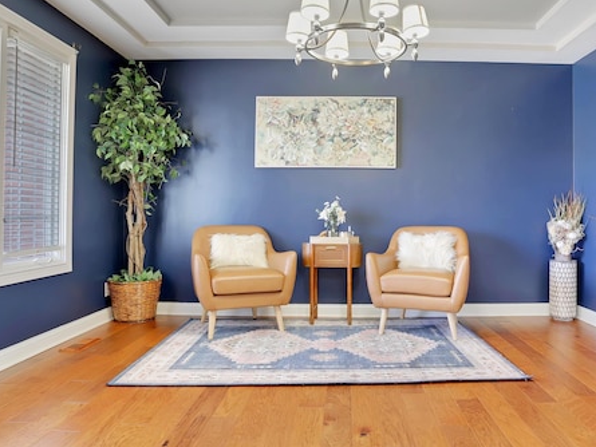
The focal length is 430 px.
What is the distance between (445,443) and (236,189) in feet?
10.1

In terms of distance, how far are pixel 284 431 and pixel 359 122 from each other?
3.02m

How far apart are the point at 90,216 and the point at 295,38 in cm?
231

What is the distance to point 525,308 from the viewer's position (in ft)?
13.1

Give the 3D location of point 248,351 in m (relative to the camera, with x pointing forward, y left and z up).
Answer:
(3.01, 0.33, -0.88)

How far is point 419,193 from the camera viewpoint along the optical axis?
4.13 meters

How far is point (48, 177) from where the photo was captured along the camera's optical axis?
3370 millimetres

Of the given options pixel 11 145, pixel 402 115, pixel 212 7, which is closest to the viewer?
pixel 11 145

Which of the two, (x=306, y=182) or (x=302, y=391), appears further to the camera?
(x=306, y=182)

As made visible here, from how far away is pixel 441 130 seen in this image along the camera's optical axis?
4.14 meters

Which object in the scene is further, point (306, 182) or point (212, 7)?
point (306, 182)

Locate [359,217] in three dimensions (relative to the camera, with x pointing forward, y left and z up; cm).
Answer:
(417, -61, 6)

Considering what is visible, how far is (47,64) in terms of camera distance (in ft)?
10.9

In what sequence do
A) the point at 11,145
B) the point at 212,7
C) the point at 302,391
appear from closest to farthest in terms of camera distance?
the point at 302,391 < the point at 11,145 < the point at 212,7

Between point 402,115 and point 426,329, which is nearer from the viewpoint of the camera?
point 426,329

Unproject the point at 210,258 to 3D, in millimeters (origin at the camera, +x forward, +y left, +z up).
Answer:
(3800, 731, -308)

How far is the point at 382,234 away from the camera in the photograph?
415cm

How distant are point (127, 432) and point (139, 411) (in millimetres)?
213

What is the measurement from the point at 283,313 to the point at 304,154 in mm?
1540

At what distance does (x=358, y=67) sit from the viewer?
4221 mm

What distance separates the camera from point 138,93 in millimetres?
4072

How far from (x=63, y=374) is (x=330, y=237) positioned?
6.95 feet

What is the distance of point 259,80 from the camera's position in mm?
4277
